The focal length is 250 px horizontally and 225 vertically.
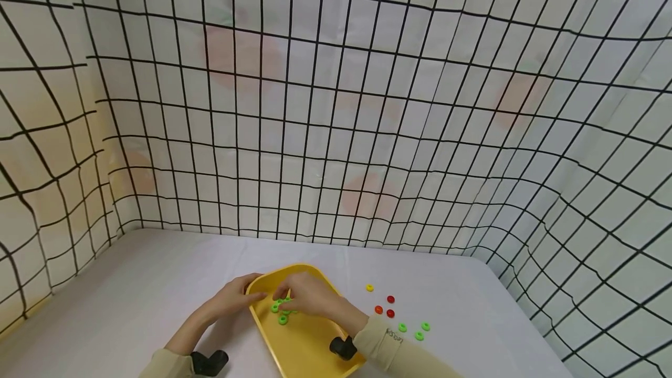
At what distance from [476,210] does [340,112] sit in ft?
1.55

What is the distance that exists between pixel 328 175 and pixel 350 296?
1.036 ft

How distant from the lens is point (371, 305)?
55.7 cm

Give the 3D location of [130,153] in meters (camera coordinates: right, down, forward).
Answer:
(-0.460, -0.095, 0.584)

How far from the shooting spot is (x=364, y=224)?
701 millimetres

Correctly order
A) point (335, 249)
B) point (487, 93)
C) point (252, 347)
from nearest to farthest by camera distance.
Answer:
1. point (252, 347)
2. point (487, 93)
3. point (335, 249)

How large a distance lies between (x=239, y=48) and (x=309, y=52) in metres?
0.13

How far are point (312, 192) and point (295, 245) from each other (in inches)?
7.24

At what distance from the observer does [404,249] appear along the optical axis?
74.8 cm

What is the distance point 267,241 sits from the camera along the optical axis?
70.8 cm

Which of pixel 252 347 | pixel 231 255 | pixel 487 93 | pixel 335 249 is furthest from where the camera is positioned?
pixel 335 249

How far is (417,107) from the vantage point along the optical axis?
540 millimetres

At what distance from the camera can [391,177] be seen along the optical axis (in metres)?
0.63

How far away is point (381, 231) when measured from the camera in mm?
707

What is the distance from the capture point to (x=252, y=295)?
0.46 metres

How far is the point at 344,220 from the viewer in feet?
2.28

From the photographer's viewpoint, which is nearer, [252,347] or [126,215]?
[252,347]

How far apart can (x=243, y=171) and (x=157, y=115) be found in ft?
0.71

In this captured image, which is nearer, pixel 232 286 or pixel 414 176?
pixel 232 286

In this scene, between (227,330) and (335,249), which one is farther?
(335,249)

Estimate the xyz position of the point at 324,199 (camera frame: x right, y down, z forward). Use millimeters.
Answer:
(-15, 28, 662)

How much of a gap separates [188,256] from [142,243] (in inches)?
5.16

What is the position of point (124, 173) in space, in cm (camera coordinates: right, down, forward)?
(-48.7, -4.4, 59.8)
